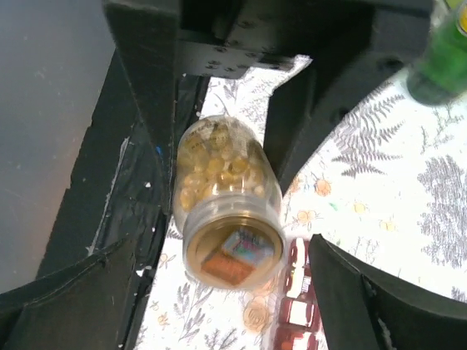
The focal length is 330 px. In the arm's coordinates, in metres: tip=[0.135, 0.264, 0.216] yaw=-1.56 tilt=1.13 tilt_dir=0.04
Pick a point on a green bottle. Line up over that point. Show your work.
Green bottle: pixel (450, 49)
Spot straight below the gripper: (222, 245)
Gap right in the picture ≈ 0.197 m
Gap up in the picture ≈ 0.190 m
Picture right, in the arm's axes = (cos(yaw), sin(yaw)) = (cos(-1.56), sin(-1.56)) = (0.011, -1.000)
Picture up, in the arm's axes = (-sin(yaw), cos(yaw)) = (1.000, 0.011)
Move = gap right × picture right + gap up × picture up = 0.197 × (0.011, -1.000) + 0.190 × (1.000, 0.011) = (0.192, -0.195) m
Target = tip + move = (0.135, 0.264) + (0.192, -0.195) = (0.327, 0.069) m
Length of the move = √(0.192² + (-0.195)²) = 0.274 m
Already lined up (within 0.02 m)? 0.274 ≥ 0.02, so no
